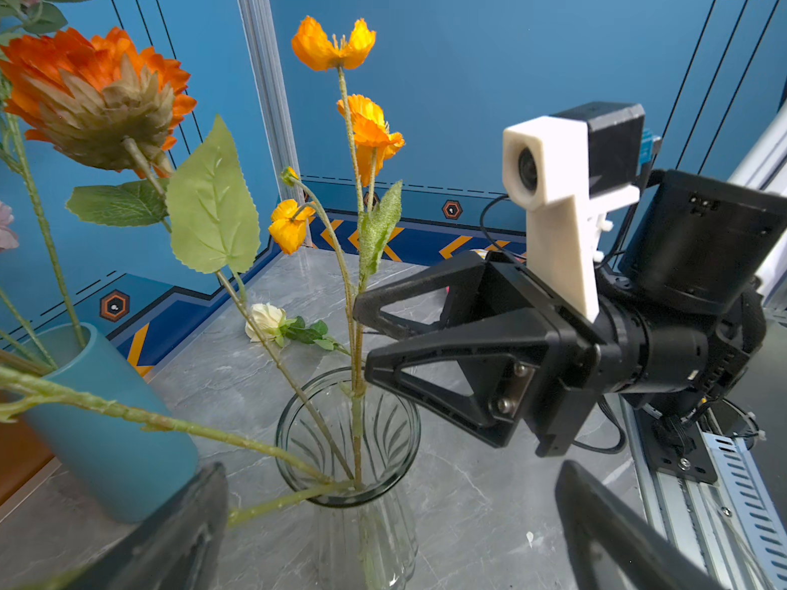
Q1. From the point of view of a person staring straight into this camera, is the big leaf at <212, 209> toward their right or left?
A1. right

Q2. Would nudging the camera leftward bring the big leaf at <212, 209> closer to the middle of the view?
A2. yes

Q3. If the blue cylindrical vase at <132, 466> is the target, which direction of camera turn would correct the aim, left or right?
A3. left

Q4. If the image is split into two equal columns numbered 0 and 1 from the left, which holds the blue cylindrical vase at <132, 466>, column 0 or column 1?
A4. column 0

